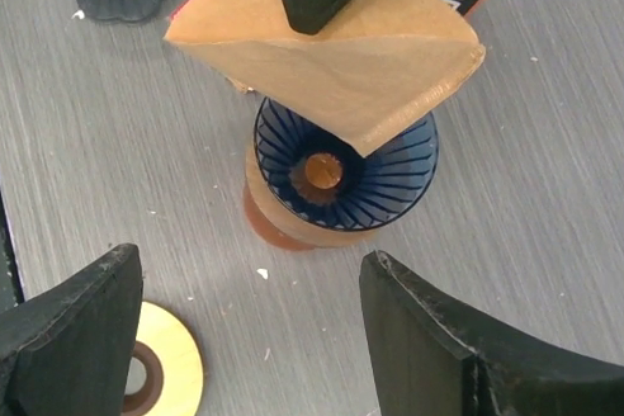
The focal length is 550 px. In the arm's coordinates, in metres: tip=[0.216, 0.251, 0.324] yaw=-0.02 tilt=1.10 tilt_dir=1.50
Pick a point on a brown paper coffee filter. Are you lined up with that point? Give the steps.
Brown paper coffee filter: pixel (363, 75)
Spot straight below the gripper: (219, 301)
Offset right in the picture ~ 0.048 m
Offset up in the picture ~ 0.078 m
Picture right, in the arm's axes = (cos(yaw), sin(yaw)) = (cos(-0.02), sin(-0.02)) = (1.000, -0.020)
Picture up, in the arm's axes = (-sin(yaw), cos(yaw)) = (0.020, 1.000)
Move = offset right * picture right + offset up * picture up = 0.048 * (1.000, -0.020) + 0.078 * (0.020, 1.000) = (0.050, 0.077) m
New position = tip + move = (0.216, 0.251) + (0.050, 0.077) = (0.266, 0.328) m
Distance to move = sqrt(0.050**2 + 0.077**2) = 0.092 m
Lined up (within 0.02 m)? 0.092 >= 0.02, so no
